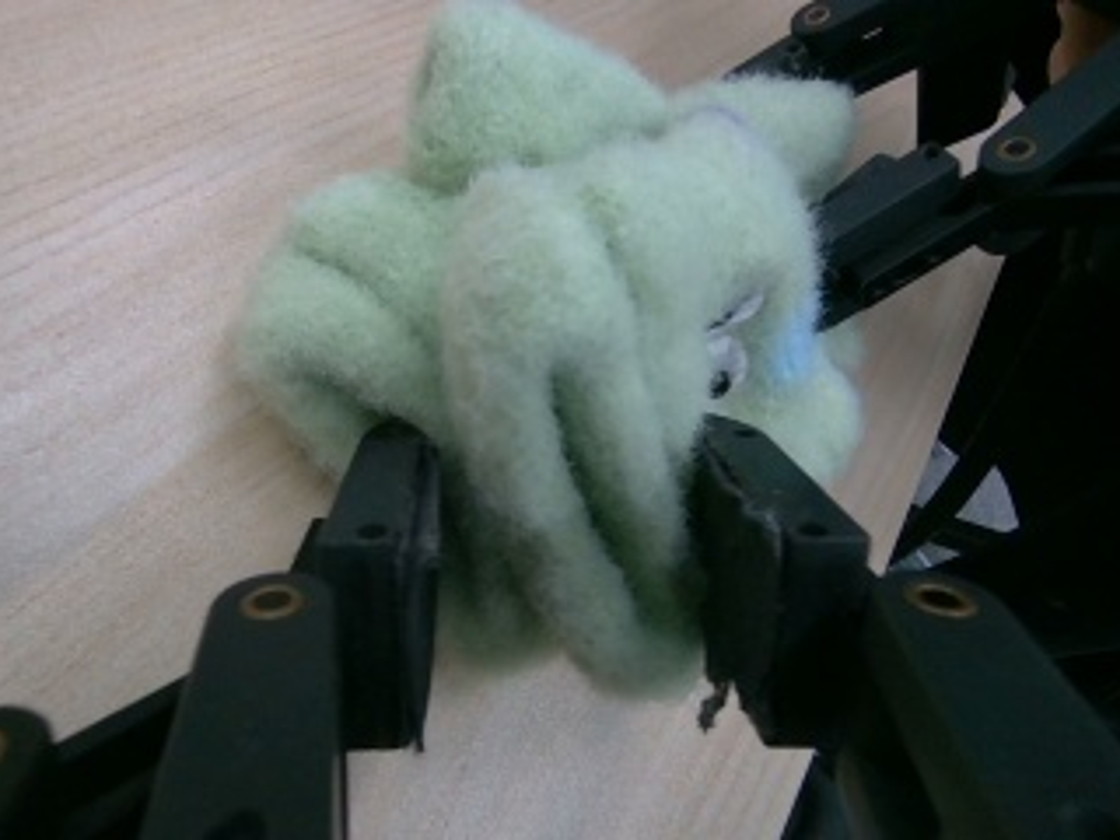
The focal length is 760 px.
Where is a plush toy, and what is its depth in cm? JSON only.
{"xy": [537, 292], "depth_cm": 7.6}
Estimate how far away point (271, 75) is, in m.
0.126
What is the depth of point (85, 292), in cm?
9.9
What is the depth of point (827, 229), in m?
0.122
